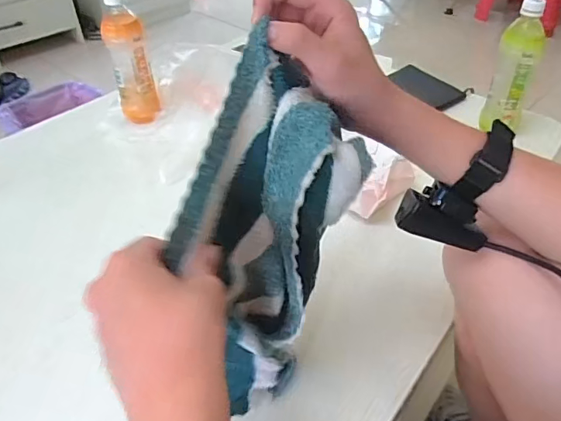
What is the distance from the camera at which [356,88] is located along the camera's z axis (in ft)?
1.053

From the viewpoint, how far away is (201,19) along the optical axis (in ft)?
7.475

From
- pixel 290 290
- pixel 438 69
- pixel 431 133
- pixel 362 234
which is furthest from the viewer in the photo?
pixel 438 69

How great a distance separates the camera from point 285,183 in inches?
12.63

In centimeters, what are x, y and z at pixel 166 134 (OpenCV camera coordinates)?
(-18.5, -12.4, 77.3)

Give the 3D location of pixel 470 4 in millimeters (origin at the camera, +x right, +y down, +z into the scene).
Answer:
(1014, -1098, 2391)

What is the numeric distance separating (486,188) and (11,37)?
75.16 inches

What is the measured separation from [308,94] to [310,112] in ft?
0.094

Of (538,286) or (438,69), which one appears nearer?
(538,286)

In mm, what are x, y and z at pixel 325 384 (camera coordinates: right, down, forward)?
(43, 166, 459)

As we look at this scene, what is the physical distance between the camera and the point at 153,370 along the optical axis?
224 millimetres

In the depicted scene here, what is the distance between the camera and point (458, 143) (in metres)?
0.347

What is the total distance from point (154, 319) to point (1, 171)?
22.67 inches

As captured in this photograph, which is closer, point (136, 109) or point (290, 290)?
point (290, 290)

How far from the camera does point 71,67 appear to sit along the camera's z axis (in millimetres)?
1991

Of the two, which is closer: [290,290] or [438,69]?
[290,290]

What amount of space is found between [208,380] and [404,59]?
259.7 centimetres

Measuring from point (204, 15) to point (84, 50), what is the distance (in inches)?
24.05

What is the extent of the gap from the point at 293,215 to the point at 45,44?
6.310 ft

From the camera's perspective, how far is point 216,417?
0.717 ft

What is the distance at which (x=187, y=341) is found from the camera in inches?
9.29

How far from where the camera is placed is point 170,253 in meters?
0.319

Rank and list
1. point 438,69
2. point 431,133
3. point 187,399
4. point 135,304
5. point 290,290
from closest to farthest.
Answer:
point 187,399, point 135,304, point 431,133, point 290,290, point 438,69
